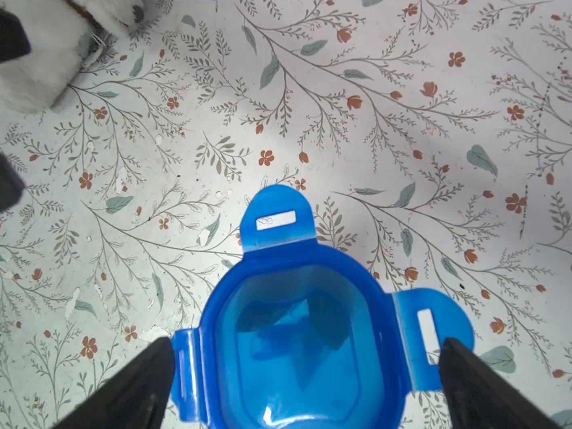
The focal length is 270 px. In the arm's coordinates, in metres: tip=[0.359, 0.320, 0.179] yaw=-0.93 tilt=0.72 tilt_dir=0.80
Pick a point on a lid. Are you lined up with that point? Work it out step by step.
Lid: pixel (303, 361)
Spot straight below the gripper: (317, 336)
Error right in the image ≈ -0.006 m
Error up in the image ≈ -0.009 m
Image right, in the arm's axes = (cos(yaw), sin(yaw)) = (cos(-0.93), sin(-0.93)) = (0.598, -0.802)
Image up, in the arm's axes = (-sin(yaw), cos(yaw)) = (0.802, 0.598)
Move = error right × image right + error up × image up = -0.006 × (0.598, -0.802) + (-0.009) × (0.802, 0.598) = (-0.011, -0.001) m
New position = tip + move = (0.359, 0.320) + (-0.011, -0.001) = (0.348, 0.319) m
Distance to move = √((-0.011)² + (-0.001)²) = 0.011 m
Lined up (within 0.02 m)? 0.011 < 0.02, so yes
